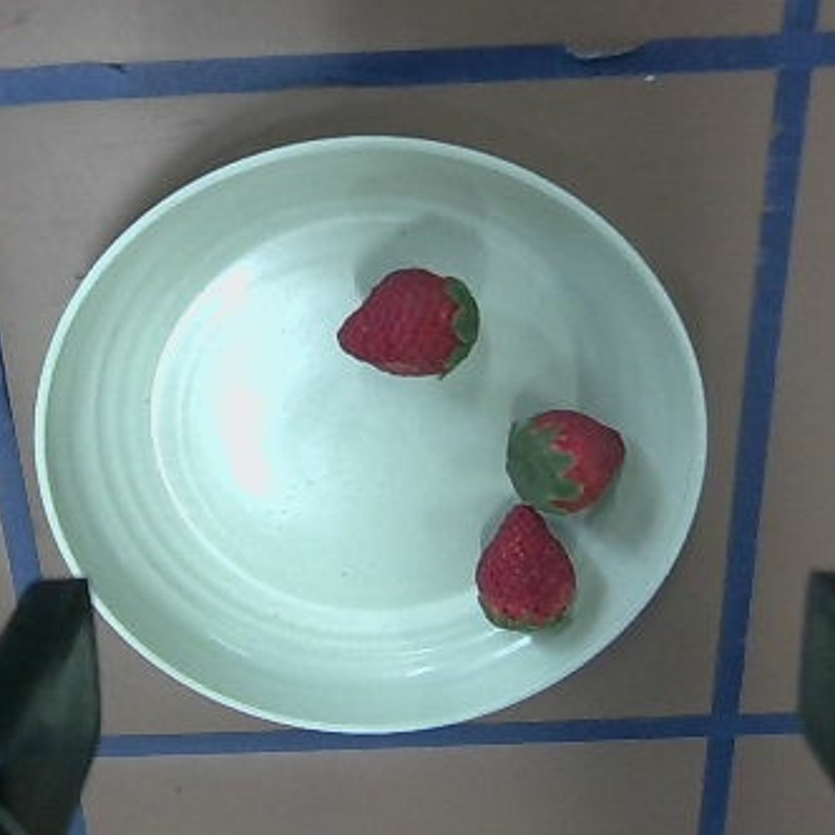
Query: What left-right and up-down translation of the end effector aligns it with the strawberry @ column 411, row 328, leaving depth alone? Reply in plain English.
Result: Depth aside, aligning with the strawberry @ column 411, row 328 needs a move of 2 millimeters left and 2 millimeters up.
